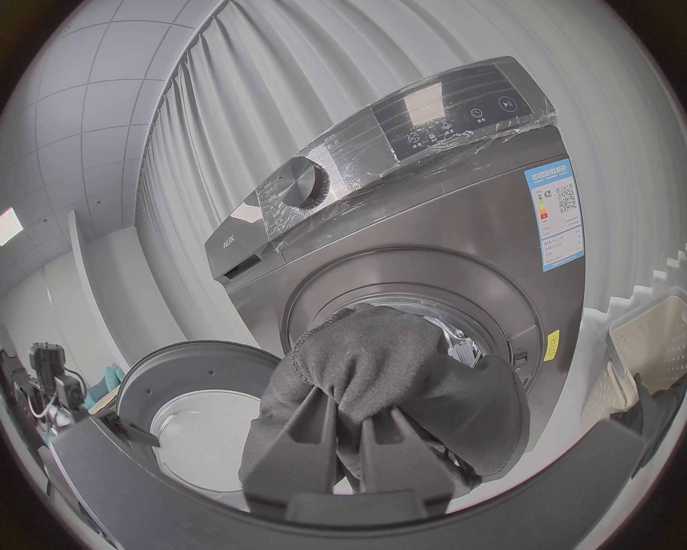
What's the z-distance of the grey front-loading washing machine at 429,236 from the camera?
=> 183mm
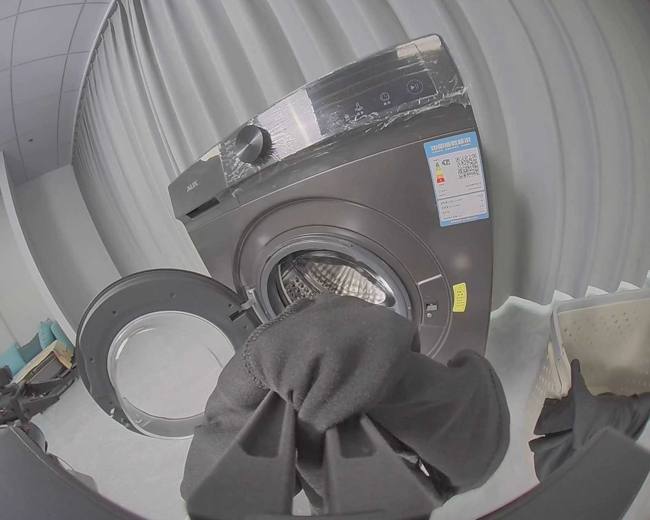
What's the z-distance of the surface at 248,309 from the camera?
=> 490mm
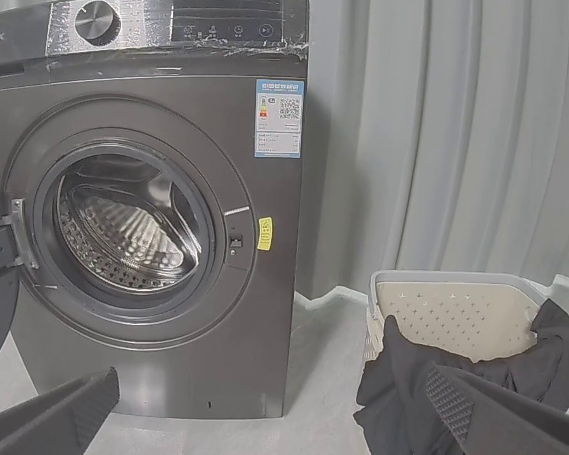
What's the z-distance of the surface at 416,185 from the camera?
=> 1074mm
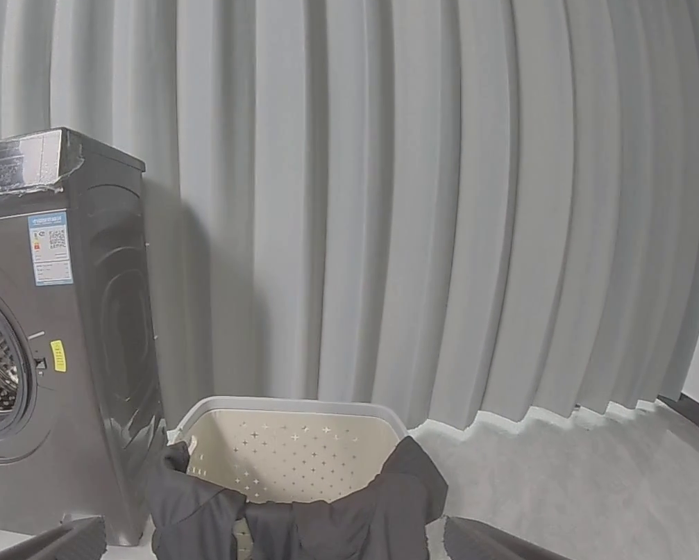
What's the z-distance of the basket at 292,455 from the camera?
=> 661mm
